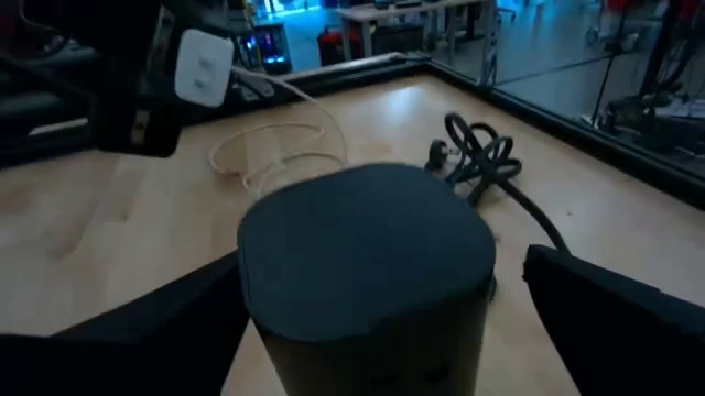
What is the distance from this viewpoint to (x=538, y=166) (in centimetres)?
36.8

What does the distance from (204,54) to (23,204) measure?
394mm

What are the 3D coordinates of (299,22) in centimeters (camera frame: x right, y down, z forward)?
(-63.2, -195.8, 393.1)

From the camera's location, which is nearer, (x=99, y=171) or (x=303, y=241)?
(x=303, y=241)

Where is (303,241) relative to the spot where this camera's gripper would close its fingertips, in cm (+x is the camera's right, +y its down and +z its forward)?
(-2.2, -0.9, -3.1)

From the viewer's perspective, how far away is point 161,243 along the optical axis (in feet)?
1.087

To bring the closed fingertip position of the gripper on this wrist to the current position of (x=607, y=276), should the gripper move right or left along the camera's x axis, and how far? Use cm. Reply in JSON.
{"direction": "right", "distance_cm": 4.7}

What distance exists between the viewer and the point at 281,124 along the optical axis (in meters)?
0.534

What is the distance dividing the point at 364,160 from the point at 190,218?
7.79 inches

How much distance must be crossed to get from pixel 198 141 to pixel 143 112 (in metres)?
0.269

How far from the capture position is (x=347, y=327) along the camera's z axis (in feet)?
0.202

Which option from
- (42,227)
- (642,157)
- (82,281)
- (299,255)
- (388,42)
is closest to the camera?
(299,255)

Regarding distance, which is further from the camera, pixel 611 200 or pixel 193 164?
pixel 193 164

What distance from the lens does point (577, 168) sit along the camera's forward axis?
1.177ft

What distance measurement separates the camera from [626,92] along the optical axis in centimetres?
264.3

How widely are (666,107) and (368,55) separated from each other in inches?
74.25

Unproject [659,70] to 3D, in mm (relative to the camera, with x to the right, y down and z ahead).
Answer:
(1879, -797, 2192)

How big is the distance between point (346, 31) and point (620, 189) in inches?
114.77

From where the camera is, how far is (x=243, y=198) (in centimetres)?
38.0

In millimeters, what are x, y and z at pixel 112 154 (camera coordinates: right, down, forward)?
(-355, -65, 516)

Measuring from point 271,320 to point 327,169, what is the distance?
13.88 inches

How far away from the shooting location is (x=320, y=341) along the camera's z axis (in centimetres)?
6.1

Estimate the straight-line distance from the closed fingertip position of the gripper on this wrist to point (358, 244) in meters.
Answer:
0.036

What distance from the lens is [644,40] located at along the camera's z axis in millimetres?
3197

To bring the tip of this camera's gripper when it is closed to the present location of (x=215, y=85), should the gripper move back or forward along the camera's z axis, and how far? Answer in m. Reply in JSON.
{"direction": "forward", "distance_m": 0.098}

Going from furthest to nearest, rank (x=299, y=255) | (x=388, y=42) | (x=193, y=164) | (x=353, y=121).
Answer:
(x=388, y=42)
(x=353, y=121)
(x=193, y=164)
(x=299, y=255)

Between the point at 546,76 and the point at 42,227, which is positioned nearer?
the point at 42,227
